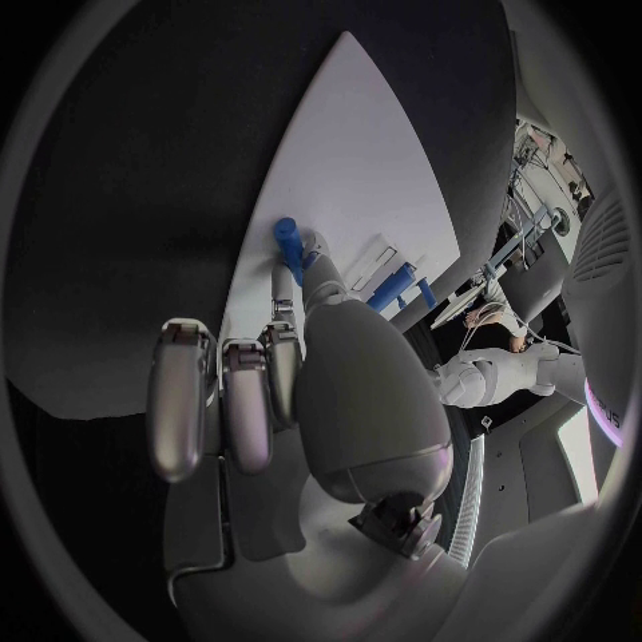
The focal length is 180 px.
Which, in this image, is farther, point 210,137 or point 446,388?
point 446,388

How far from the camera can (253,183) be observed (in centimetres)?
8.1

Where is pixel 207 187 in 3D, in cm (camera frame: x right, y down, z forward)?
(-5.5, -5.3, 7.2)

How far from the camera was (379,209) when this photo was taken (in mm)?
127

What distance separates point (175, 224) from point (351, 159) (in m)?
0.103

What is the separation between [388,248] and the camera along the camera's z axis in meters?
0.150

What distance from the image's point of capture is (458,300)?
138.6cm

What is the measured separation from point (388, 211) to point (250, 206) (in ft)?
0.357

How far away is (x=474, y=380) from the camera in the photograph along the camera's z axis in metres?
0.284

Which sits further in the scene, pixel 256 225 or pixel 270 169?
pixel 256 225

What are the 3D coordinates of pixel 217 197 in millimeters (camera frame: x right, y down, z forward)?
(-52, -52, 78)

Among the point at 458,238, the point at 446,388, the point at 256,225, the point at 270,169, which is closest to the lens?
the point at 270,169

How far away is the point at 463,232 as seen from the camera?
8.95 inches

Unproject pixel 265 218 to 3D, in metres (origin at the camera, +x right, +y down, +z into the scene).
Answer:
(-0.030, -0.047, 0.096)

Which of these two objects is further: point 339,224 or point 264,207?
point 339,224

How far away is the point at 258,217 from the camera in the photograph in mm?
93

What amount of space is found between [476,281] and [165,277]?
2067 millimetres

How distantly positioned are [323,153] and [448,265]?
35.6 cm

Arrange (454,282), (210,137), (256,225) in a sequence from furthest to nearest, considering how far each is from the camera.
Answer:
(454,282) → (256,225) → (210,137)

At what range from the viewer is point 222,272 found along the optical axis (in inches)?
4.58

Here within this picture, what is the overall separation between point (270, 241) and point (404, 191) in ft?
0.362

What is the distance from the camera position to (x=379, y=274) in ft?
0.592

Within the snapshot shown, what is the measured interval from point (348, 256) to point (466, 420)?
2821 millimetres
